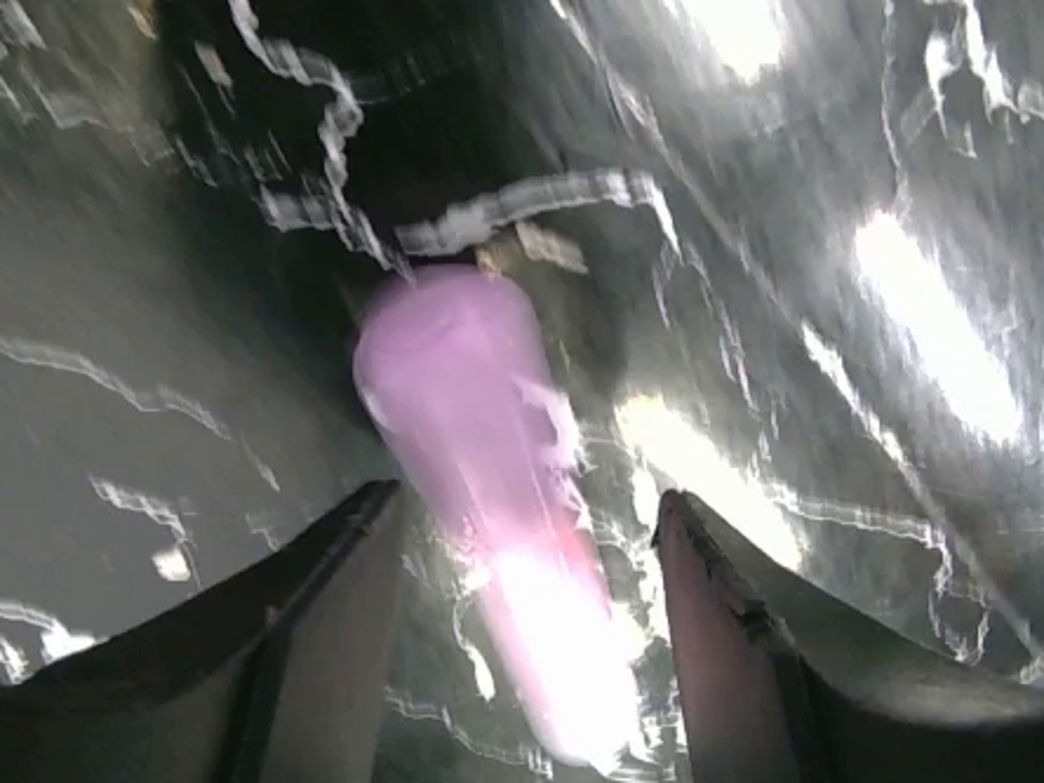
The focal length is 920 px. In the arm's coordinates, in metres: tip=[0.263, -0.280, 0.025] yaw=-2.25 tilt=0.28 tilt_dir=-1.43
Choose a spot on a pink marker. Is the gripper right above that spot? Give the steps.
Pink marker: pixel (459, 391)
Where the gripper would land: (525, 475)
Offset right in the image: about -0.010 m
Offset up in the image: about 0.019 m
Image right, in the arm's axes = (cos(yaw), sin(yaw)) = (cos(-2.25), sin(-2.25)) = (-0.628, -0.778)
Image up, in the arm's axes = (-sin(yaw), cos(yaw)) = (0.778, -0.628)
Move = offset right * image right + offset up * image up = -0.010 * (-0.628, -0.778) + 0.019 * (0.778, -0.628) = (0.021, -0.004) m
New position = tip + move = (0.263, -0.280) + (0.021, -0.004) = (0.284, -0.284) m
Length of the move = sqrt(0.021^2 + (-0.004)^2) = 0.021 m
Lined up (within 0.02 m)? 0.021 >= 0.02, so no
